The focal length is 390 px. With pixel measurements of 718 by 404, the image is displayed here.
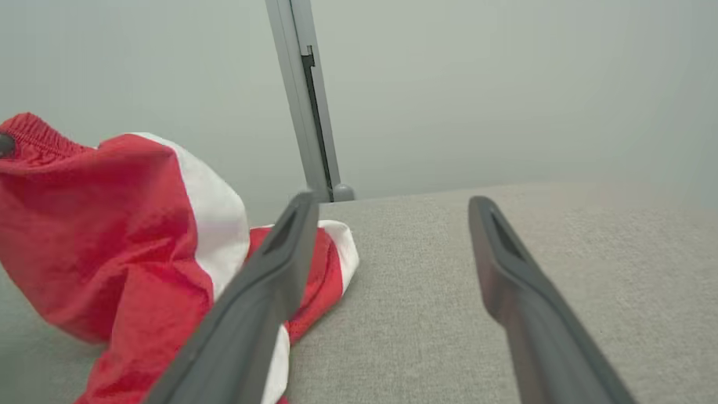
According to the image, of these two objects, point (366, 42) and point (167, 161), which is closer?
point (167, 161)

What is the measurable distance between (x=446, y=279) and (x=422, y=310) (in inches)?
1.41

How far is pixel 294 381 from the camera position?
0.760 ft

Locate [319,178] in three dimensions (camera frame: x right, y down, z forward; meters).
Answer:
(-0.074, -0.045, 0.738)

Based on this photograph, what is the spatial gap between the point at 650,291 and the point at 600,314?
0.046 meters

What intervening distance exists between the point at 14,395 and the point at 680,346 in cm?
40.8

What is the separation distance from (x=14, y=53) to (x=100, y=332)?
677 mm

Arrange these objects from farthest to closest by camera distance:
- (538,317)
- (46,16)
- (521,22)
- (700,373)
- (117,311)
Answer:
(46,16), (521,22), (117,311), (700,373), (538,317)

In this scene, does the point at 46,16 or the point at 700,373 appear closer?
the point at 700,373

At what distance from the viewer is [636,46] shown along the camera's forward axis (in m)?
0.563

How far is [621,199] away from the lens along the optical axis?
0.359 meters

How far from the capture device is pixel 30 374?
26.8 cm

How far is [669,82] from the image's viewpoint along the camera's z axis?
1.914ft

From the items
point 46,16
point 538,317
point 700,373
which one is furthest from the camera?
point 46,16

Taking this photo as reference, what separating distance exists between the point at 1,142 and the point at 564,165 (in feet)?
2.418

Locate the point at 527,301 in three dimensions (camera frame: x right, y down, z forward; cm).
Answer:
(3.2, 1.9, 7.2)

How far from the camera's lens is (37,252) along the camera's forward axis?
0.240 meters

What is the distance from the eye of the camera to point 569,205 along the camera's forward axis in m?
0.358

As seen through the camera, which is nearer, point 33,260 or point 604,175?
point 33,260

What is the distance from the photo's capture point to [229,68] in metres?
0.648

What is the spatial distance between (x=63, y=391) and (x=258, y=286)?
0.255m

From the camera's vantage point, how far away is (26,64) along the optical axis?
675 mm

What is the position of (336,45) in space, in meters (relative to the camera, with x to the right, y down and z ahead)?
(-0.037, -0.254, 0.618)
